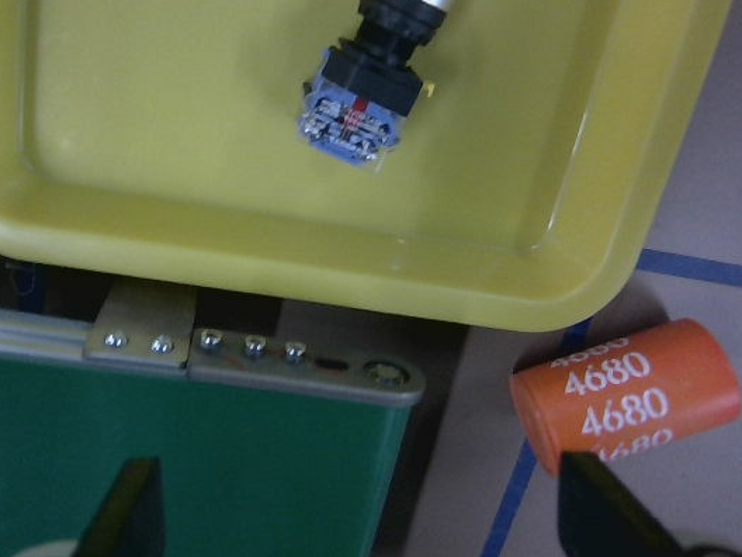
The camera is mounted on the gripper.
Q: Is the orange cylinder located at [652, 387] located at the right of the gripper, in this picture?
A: yes
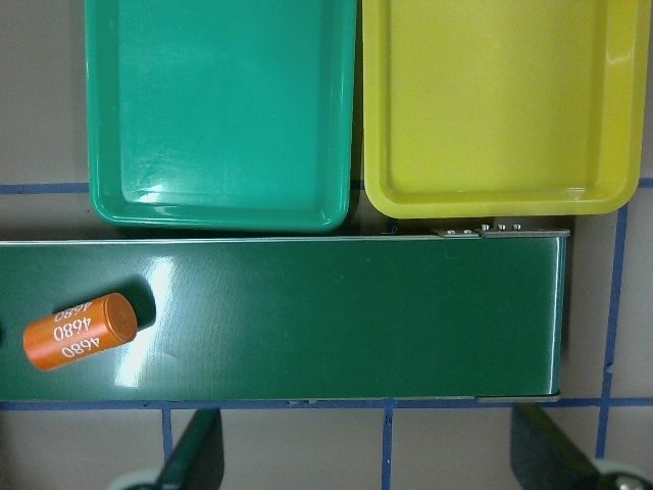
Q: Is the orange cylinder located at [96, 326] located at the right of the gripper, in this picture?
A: no
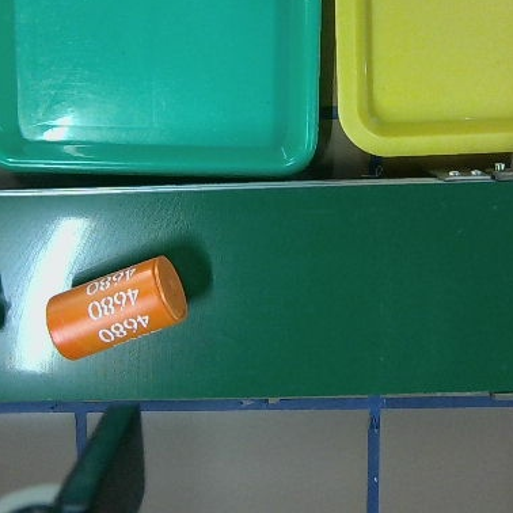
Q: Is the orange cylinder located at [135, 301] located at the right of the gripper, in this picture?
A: no
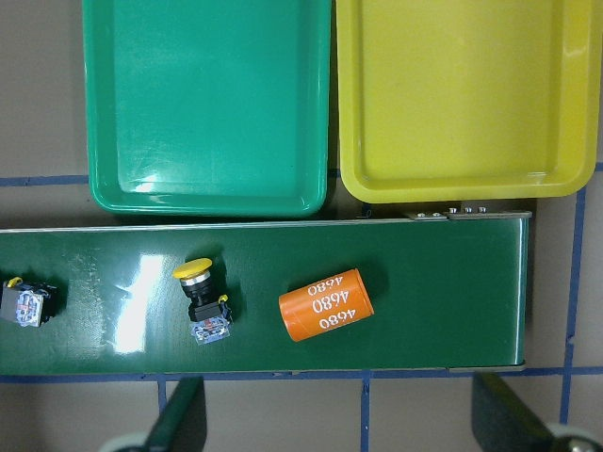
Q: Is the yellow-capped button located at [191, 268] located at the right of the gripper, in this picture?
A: no
